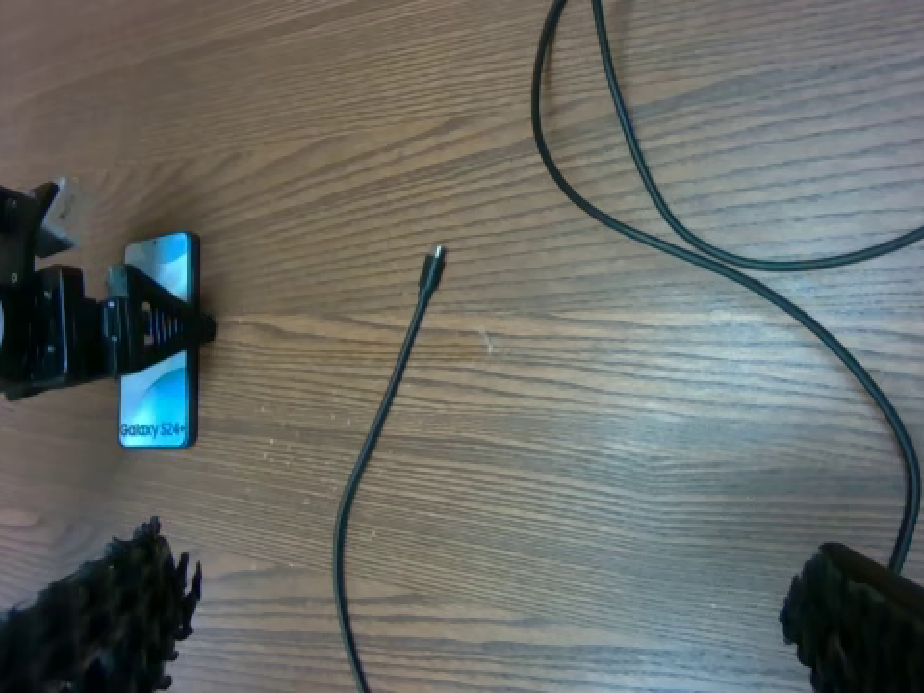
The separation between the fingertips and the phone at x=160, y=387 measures 429 millimeters.
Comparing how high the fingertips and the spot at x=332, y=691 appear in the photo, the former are higher.
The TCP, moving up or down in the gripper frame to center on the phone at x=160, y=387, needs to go 143 millimeters down.
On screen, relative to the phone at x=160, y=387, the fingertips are lower.
